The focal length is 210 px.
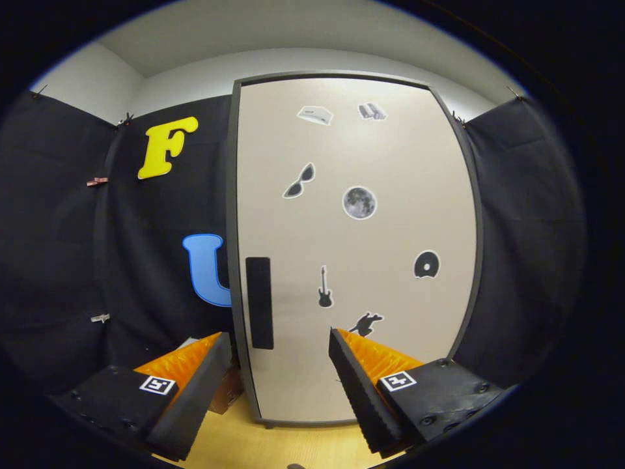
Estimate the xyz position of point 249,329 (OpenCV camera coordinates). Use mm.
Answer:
(-87, 159, 271)

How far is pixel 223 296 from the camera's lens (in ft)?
2.526

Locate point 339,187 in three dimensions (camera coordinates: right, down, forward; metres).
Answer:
(0.036, -0.069, 0.271)

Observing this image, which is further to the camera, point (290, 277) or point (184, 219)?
point (184, 219)

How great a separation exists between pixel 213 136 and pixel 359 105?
2.496 ft

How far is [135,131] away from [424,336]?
1.500 metres

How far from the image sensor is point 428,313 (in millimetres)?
259

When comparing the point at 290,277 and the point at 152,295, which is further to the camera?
the point at 152,295

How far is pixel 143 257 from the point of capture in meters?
0.751

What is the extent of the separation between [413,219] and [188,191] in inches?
33.80

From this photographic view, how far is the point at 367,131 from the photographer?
0.271 m

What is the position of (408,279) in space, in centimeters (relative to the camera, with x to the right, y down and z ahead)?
(13.2, 6.7, 26.3)

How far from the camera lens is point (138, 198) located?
75.5 centimetres

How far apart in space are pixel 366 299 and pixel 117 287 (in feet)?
3.714

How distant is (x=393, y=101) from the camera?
0.271 meters

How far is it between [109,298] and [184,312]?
0.454 meters

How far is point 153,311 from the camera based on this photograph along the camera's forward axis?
754mm

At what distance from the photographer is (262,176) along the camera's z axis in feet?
0.907

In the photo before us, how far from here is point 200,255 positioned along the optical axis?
2.537 ft

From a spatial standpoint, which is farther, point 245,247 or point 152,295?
point 152,295

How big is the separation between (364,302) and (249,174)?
0.254 m
